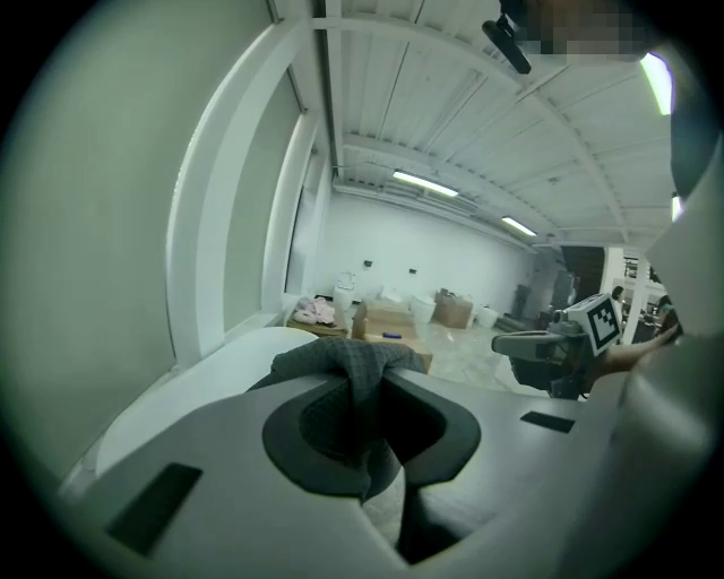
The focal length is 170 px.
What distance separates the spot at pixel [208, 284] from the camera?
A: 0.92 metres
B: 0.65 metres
B: 0.65 metres
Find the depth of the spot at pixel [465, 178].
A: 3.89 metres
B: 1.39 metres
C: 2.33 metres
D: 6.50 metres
C: 2.33 metres
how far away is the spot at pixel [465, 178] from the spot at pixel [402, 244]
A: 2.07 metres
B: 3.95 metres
A: 2.07 metres
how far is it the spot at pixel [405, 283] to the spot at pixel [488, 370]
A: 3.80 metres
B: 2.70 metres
B: 2.70 metres
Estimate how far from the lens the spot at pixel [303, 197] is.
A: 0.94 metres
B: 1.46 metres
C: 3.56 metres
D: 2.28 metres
D: 2.28 metres
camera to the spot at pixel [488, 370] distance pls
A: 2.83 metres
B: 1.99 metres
B: 1.99 metres
